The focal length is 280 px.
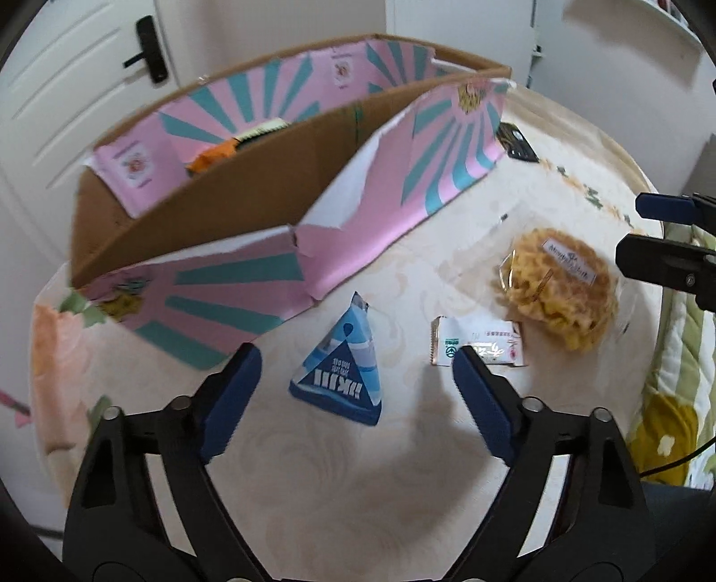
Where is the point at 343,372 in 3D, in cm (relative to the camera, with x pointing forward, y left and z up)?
(11.7, 0.7, -4.4)

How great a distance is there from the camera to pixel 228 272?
4.06 inches

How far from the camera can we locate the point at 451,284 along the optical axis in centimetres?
16.1

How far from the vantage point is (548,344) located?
131 mm

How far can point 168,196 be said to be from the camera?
0.223 ft

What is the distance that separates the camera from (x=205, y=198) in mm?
76

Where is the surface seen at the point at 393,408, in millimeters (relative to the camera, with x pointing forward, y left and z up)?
(123, -17, -67)

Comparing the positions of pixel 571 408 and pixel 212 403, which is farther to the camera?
pixel 571 408

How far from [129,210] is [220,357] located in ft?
0.424

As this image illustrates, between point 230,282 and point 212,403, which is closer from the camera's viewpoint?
point 212,403

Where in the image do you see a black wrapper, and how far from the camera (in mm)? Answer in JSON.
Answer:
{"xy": [517, 143], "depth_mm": 253}

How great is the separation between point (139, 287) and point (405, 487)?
14.0 cm

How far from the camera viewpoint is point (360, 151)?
93 mm

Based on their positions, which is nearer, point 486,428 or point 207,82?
point 486,428

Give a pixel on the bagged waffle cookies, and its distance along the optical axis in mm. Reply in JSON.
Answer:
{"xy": [560, 286], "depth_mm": 122}

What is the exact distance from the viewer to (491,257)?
171 mm

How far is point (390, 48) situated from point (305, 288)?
277 mm

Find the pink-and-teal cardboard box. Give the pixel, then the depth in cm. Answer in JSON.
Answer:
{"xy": [251, 215], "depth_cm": 9.2}

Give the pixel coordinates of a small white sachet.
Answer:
[477,348]

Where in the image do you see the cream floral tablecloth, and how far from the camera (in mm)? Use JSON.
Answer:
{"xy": [340, 484], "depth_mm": 102}

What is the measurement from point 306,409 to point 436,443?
6.7 centimetres

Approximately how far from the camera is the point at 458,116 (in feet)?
0.481
